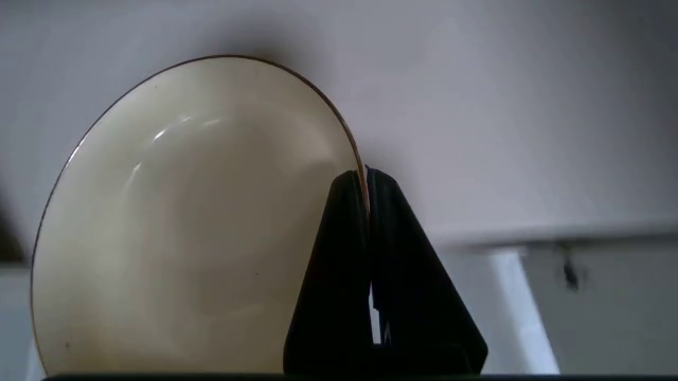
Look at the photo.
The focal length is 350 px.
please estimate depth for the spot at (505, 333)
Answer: 526 mm.
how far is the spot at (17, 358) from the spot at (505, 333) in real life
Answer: 771 mm.
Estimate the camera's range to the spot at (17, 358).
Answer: 547 mm.
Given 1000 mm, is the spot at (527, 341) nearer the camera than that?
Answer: Yep.
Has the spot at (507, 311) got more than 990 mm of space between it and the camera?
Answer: Nope.
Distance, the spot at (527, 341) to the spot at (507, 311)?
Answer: 51 mm.
